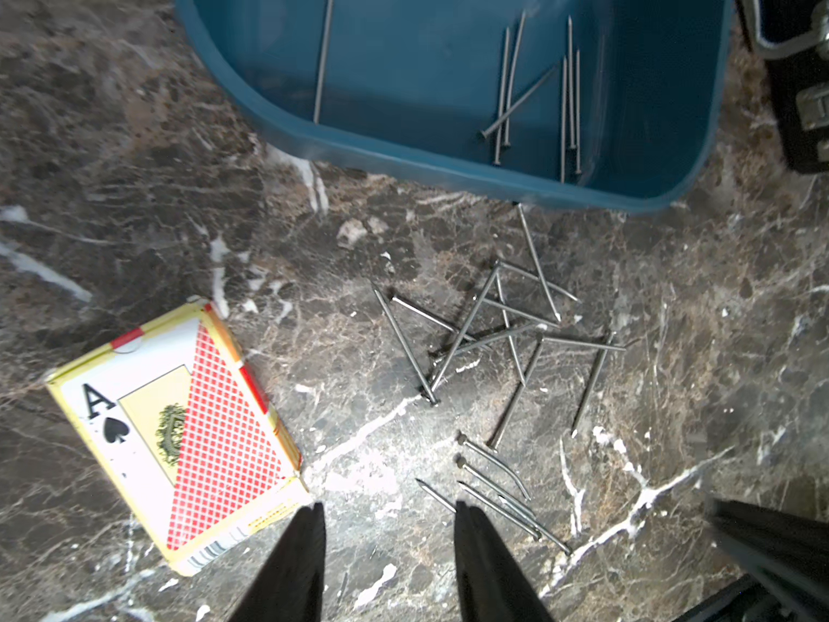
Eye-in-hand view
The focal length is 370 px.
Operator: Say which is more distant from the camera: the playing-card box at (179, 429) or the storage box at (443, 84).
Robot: The storage box is further away.
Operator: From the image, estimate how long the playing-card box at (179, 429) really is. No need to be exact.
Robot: 10 cm.
